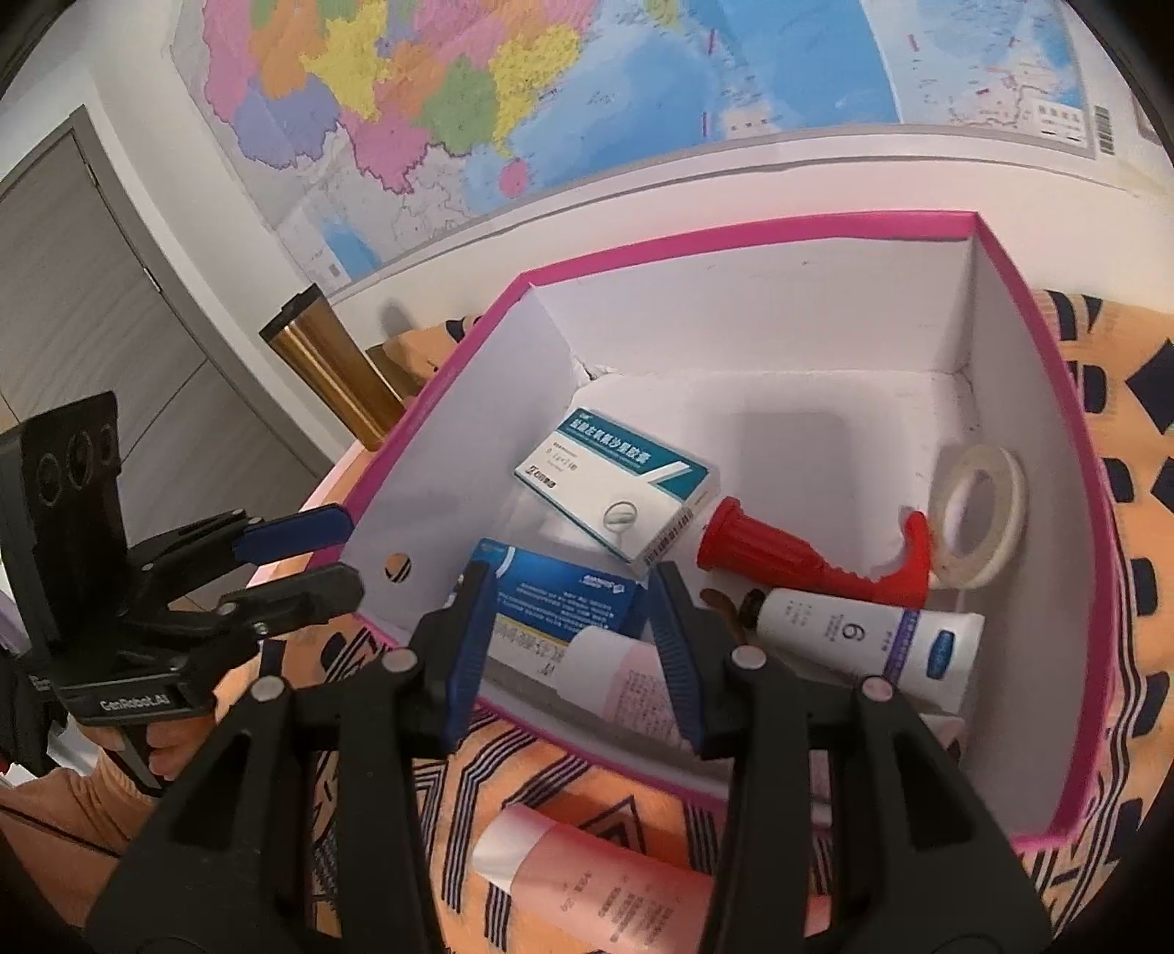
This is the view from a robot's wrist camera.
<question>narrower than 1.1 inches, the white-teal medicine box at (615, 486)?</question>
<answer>no</answer>
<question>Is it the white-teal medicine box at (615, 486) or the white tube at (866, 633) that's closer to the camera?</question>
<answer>It looks like the white tube is nearer.</answer>
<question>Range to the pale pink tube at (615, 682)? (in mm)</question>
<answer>Close to 143 millimeters.</answer>
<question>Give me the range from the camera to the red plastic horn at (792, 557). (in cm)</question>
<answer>Depth: 17.0 centimeters.</answer>
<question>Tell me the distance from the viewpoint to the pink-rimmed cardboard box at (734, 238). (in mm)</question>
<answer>Close to 208 millimeters.</answer>
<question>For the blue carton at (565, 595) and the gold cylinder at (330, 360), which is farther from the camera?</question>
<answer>The gold cylinder sits farther back.</answer>
